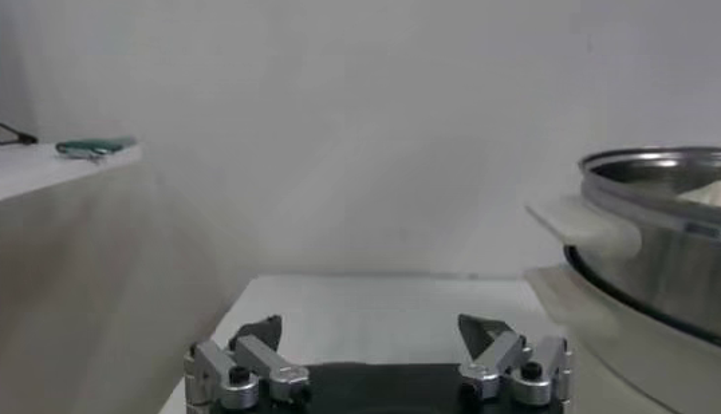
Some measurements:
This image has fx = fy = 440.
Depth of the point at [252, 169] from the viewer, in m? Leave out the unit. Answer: 0.653
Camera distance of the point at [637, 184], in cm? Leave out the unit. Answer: 40.6
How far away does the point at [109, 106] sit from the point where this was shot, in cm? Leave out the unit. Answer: 64.6
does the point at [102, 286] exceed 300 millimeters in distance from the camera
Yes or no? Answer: yes
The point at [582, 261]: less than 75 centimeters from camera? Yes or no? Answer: yes
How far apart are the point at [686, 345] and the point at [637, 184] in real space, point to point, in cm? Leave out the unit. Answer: 20.2
